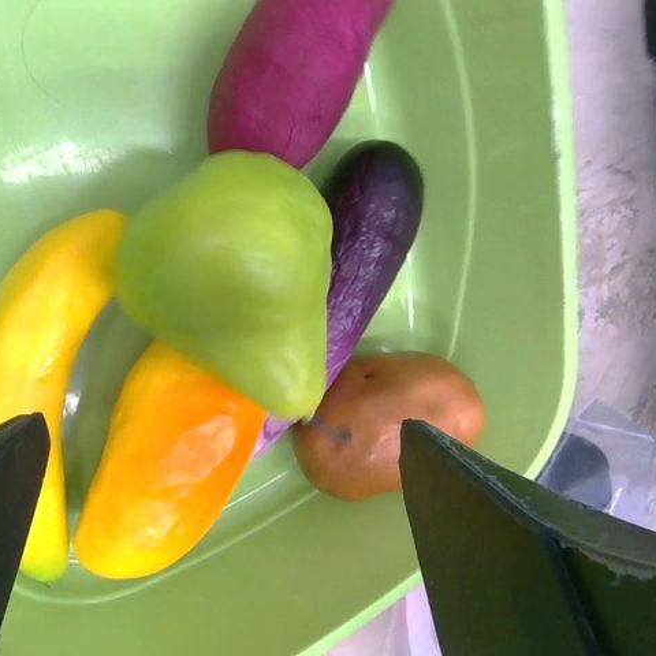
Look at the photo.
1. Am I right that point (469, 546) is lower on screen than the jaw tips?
Yes.
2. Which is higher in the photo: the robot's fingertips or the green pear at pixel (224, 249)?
The green pear at pixel (224, 249).
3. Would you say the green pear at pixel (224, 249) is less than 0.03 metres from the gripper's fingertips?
No.
